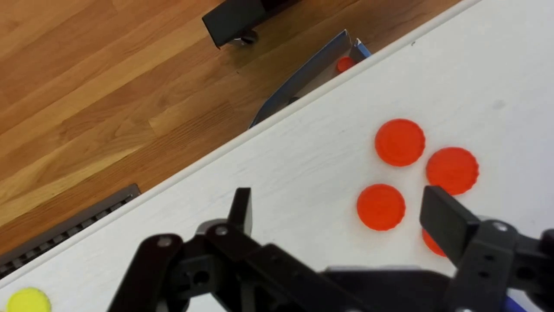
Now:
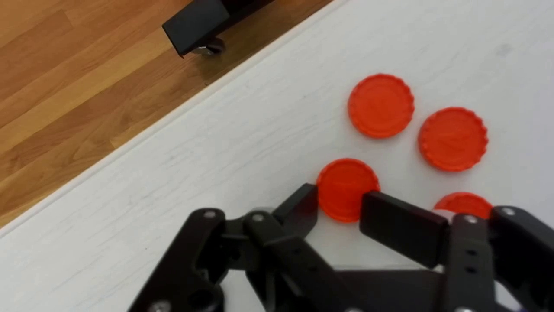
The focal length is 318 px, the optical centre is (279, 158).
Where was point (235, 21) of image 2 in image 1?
[270, 17]
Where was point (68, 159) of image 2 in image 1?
[110, 135]
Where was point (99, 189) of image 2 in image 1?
[187, 189]
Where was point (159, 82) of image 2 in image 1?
[195, 68]
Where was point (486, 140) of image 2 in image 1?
[478, 173]
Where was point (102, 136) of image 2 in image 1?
[141, 116]
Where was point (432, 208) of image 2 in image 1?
moved
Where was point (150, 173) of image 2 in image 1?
[225, 179]
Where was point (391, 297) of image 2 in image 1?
on the gripper
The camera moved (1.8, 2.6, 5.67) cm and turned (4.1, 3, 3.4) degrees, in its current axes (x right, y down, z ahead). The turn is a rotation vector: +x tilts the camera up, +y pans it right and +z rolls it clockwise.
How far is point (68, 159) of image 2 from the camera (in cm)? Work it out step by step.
Same point in image 1: (110, 135)
Lens distortion: small
Corrected for the turn = (110, 135) rotated by (-4.1, -3, -3.4) degrees = (88, 168)
Disparity in x = 88 - 68 = 20 px
Pixels from centre = 88 - 279 = -191 px
Depth = (focal length × move right - pixels from centre × move ahead) / disparity = (318 × 1.8 - (-191) × 5.67) / 20 = (572.4 - (-1082.97)) / 20 = 1655.37 / 20 = 82.8 cm
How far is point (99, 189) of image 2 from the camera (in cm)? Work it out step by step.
Same point in image 1: (187, 189)
Lens distortion: small
Corrected for the turn = (187, 189) rotated by (-4.1, -3, -3.4) degrees = (170, 219)
Disparity in x = 170 - 99 = 71 px
Pixels from centre = 170 - 279 = -109 px
Depth = (focal length × move right - pixels from centre × move ahead) / disparity = (318 × 1.8 - (-109) × 5.67) / 71 = (572.4 - (-618.03)) / 71 = 1190.43 / 71 = 16.8 cm
